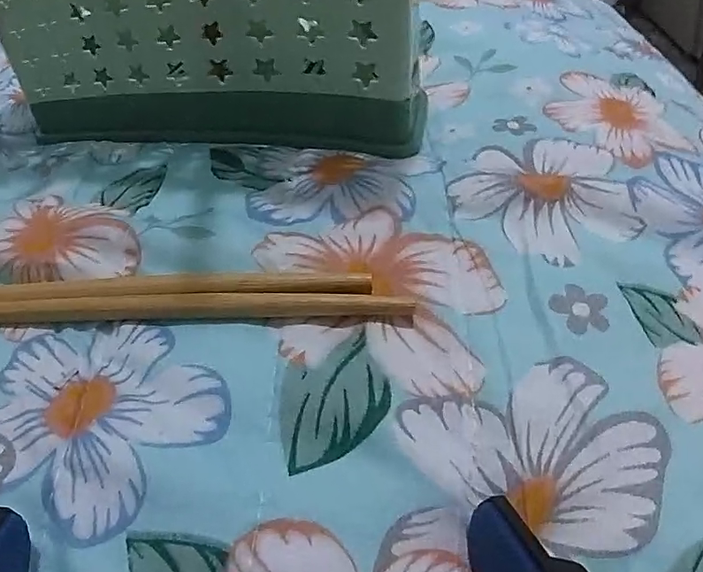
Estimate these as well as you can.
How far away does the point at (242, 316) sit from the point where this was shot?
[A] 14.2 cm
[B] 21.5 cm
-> A
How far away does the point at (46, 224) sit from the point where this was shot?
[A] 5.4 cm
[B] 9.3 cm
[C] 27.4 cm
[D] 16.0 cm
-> D
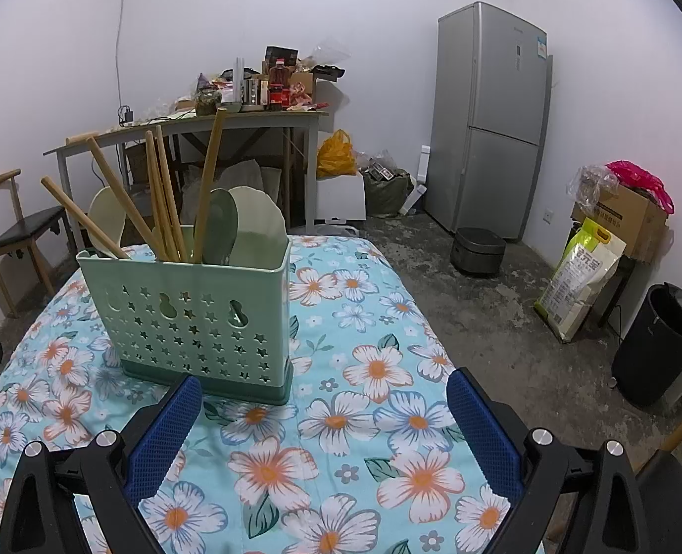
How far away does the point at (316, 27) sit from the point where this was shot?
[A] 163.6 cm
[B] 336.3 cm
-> A
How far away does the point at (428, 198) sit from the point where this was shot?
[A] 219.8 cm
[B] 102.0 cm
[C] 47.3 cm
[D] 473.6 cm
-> A
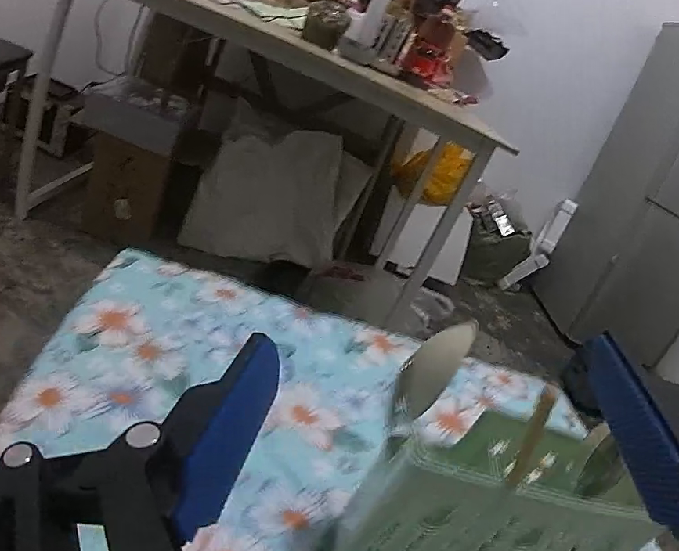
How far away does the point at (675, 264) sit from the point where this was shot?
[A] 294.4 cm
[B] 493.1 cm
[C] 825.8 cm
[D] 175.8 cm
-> D
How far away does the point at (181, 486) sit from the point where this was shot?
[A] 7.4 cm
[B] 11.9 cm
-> A
